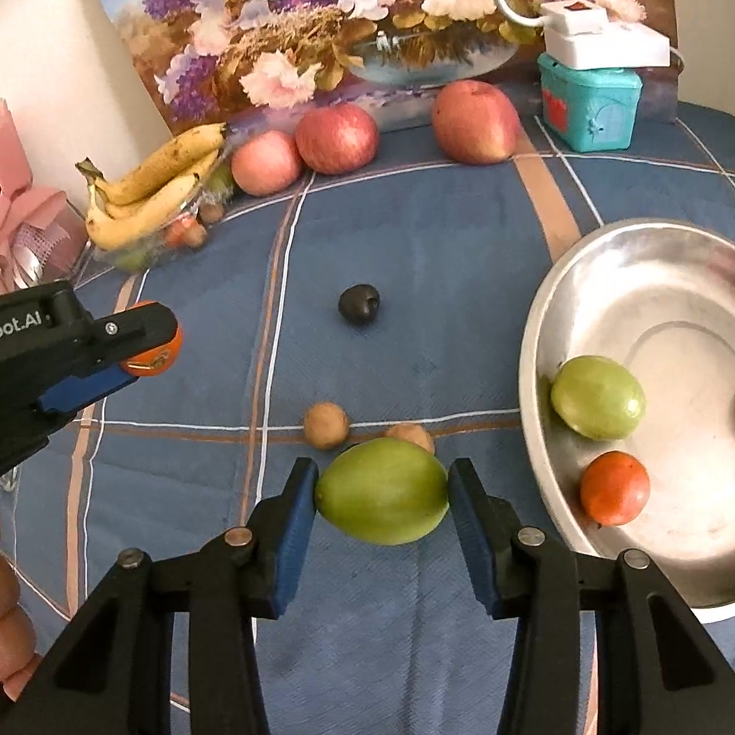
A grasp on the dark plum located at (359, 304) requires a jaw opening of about 3 centimetres.
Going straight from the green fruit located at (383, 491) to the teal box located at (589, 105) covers 32 centimetres.
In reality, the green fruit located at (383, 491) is 4 centimetres wide.
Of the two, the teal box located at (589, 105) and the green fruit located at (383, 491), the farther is the teal box.
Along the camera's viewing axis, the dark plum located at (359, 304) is 22 centimetres out.
